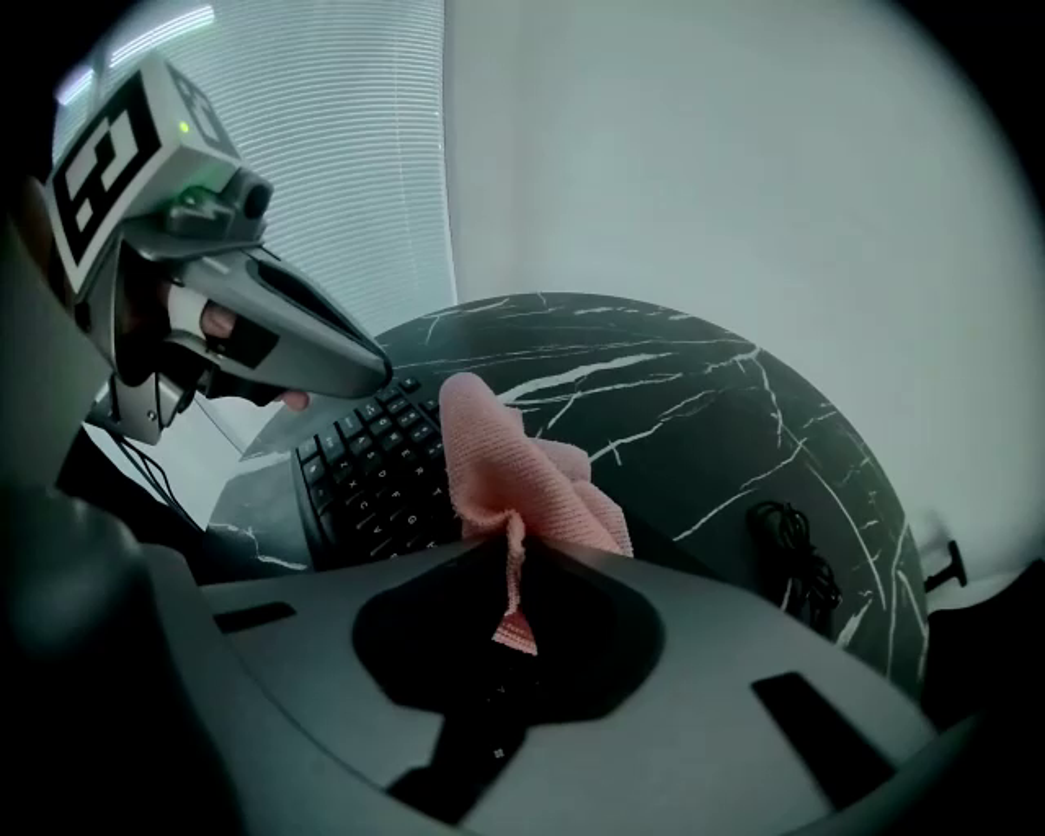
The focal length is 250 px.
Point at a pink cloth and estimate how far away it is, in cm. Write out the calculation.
Position in the image: (520, 485)
Edge pixels: (462, 524), (592, 484)
Size in pixels = sqrt((592 - 462)^2 + (524 - 484)^2) = 136 px
True size: about 6.7 cm
Distance = focal length * true size / size in pixels = 250 * 6.7 / 136 = 12.3 cm
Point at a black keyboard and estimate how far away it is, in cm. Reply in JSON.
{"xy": [376, 489], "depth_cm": 13.3}
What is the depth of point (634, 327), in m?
0.34
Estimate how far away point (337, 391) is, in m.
0.10
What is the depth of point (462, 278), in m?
0.95
